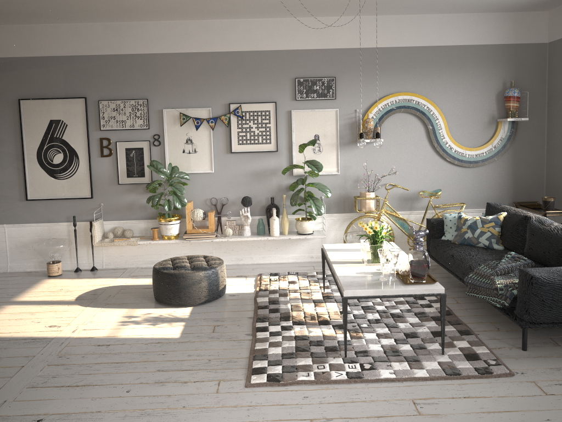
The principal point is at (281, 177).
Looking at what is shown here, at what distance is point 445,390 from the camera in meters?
3.01

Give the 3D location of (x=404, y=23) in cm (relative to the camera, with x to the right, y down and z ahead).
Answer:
(150, -187, 589)

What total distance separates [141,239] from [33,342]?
6.68ft

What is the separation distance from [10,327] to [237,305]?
1991 mm

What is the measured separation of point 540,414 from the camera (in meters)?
2.73

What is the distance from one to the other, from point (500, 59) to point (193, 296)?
15.0 feet

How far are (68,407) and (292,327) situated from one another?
175 cm

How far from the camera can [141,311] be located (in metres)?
4.54

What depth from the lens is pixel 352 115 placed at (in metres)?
5.98

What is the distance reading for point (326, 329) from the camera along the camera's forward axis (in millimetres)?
3948

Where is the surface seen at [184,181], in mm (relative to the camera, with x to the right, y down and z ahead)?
(-1193, 41, 6016)

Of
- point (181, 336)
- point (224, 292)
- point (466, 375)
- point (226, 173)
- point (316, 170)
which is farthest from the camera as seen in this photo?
point (226, 173)

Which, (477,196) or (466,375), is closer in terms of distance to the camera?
(466,375)

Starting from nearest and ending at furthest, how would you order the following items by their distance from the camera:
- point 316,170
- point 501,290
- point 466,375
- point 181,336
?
point 466,375 → point 501,290 → point 181,336 → point 316,170

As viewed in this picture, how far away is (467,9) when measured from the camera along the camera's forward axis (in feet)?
18.7

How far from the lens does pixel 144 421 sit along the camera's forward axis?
2.78 metres

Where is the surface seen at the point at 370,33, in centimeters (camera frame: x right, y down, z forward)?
(109, -175, 590)

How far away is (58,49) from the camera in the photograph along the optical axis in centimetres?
584

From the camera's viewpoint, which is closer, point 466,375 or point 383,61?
point 466,375

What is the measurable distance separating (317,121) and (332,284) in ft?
6.57

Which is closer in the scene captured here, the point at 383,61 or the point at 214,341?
the point at 214,341

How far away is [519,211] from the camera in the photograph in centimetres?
478

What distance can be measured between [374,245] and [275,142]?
2.38 m
